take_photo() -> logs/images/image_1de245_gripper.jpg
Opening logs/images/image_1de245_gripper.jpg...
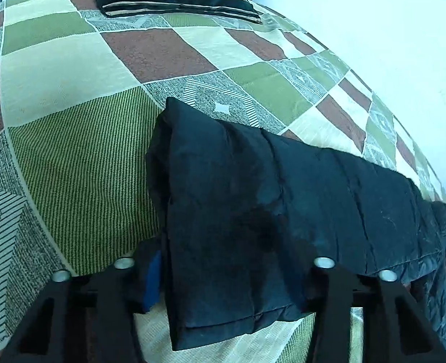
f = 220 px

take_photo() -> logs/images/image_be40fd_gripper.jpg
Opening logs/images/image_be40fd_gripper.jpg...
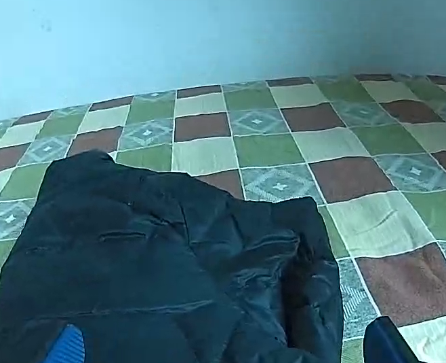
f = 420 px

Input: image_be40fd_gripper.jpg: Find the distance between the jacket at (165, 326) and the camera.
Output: about 246 mm
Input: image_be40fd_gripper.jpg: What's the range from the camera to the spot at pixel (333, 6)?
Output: about 879 mm
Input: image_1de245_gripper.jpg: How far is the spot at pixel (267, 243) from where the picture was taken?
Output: about 108 mm
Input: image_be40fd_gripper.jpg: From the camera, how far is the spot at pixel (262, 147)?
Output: about 658 mm
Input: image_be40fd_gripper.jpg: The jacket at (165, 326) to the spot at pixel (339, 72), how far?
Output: about 845 mm
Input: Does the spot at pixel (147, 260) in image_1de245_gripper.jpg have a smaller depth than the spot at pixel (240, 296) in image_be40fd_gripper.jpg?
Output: yes
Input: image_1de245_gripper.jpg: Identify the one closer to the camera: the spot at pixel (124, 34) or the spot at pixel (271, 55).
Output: the spot at pixel (124, 34)
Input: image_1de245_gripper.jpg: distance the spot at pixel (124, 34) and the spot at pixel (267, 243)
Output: about 243 mm
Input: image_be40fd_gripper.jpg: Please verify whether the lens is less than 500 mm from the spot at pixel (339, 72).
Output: no
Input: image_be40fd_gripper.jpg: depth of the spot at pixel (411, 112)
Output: about 728 mm
